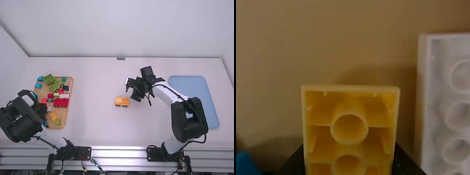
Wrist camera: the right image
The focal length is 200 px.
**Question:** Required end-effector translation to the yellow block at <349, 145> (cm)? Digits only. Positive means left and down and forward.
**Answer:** [+0.0, -1.8, -1.5]

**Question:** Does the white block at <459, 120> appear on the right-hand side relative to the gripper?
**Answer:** yep

